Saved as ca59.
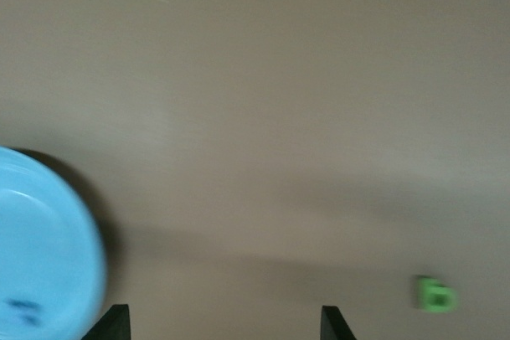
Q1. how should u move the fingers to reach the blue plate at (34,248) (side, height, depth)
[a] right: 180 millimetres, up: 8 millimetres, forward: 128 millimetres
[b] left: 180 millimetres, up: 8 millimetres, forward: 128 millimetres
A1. [b] left: 180 millimetres, up: 8 millimetres, forward: 128 millimetres

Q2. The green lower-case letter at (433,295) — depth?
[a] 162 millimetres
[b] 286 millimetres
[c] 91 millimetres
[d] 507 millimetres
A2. [b] 286 millimetres

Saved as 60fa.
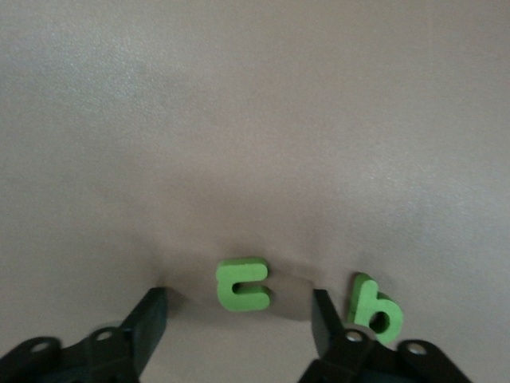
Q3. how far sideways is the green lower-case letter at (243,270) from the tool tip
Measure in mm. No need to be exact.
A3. Right: 4 millimetres

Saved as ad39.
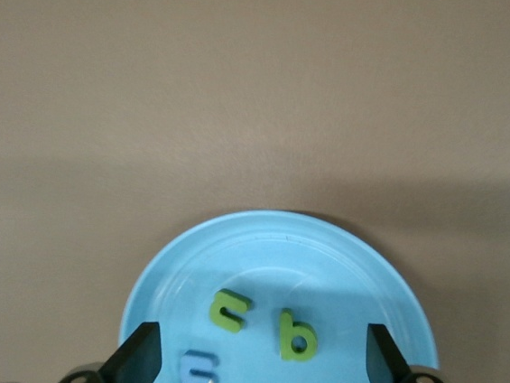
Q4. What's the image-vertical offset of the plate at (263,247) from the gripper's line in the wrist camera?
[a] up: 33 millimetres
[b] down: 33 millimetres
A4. [a] up: 33 millimetres

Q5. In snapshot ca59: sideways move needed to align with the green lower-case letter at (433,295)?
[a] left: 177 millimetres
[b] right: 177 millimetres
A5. [b] right: 177 millimetres

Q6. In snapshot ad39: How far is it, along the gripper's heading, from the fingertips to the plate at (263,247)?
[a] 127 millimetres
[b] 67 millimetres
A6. [b] 67 millimetres

